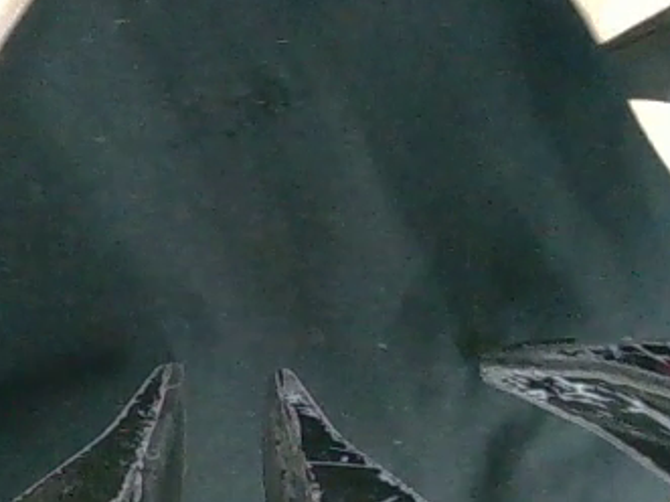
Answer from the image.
Depth of point <432, 148> from the viewer in millimeters? Digits only. -> 196
Depth of point <341, 86> from the viewer in millimeters? Digits only. -> 181
Depth of point <171, 415> from the viewer in millimeters? Digits only. -> 114
Depth of point <606, 177> from the viewer in millimeters? Digits only. -> 228
Depth of point <555, 88> from the viewer in millimeters? Digits only. -> 216
Depth of point <258, 108> from the viewer in millimeters? Digits only. -> 171
